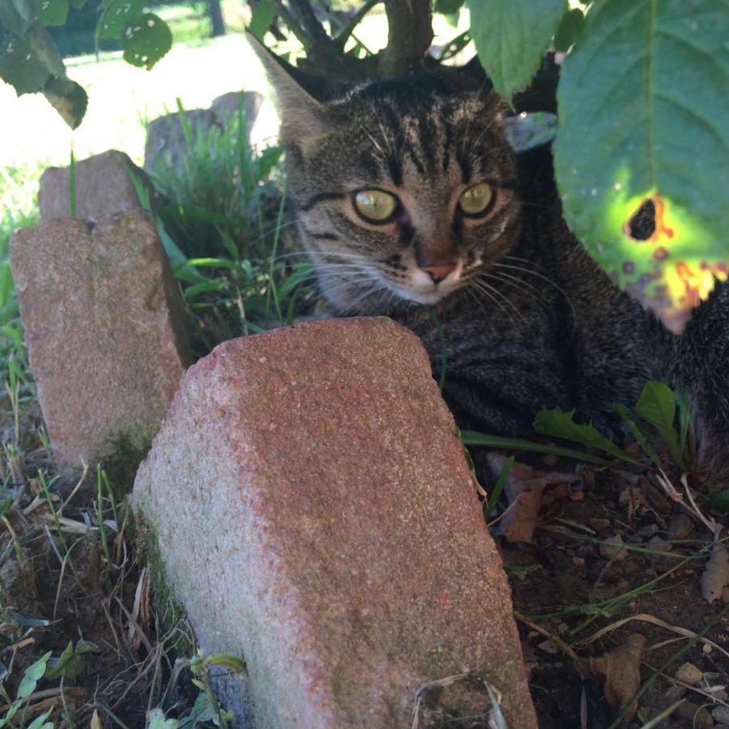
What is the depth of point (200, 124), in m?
0.623
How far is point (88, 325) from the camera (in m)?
0.290
